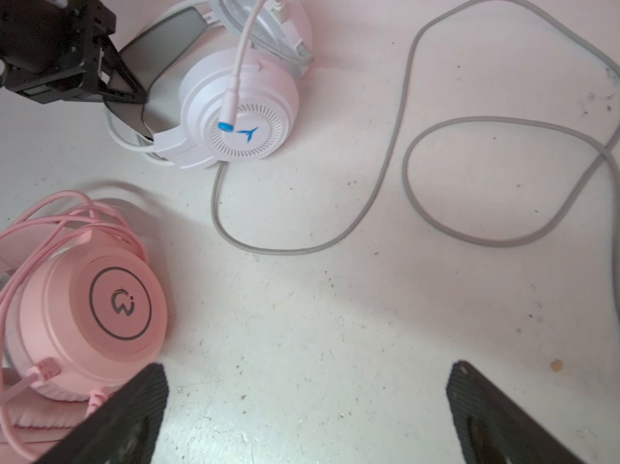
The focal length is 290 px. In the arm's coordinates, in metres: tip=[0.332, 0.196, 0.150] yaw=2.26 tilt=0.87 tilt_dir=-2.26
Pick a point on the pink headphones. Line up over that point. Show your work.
Pink headphones: at (103, 304)
Spot straight below the gripper: (343, 354)
Offset right in the picture ≈ -0.154 m
Offset up in the picture ≈ 0.031 m
Picture right, in the arm's axes = (cos(yaw), sin(yaw)) = (cos(2.26), sin(2.26)) = (-0.636, 0.772)
Picture up, in the arm's axes = (-sin(yaw), cos(yaw)) = (-0.772, -0.636)
Move = offset right · picture right + offset up · picture up = -0.154 · (-0.636, 0.772) + 0.031 · (-0.772, -0.636) = (0.074, -0.139) m
New position = tip + move = (0.332, 0.196) + (0.074, -0.139) = (0.406, 0.057) m
Length of the move = √(0.074² + (-0.139)²) = 0.157 m
Lined up before the move (within 0.02 m)? 0.157 ≥ 0.02, so no
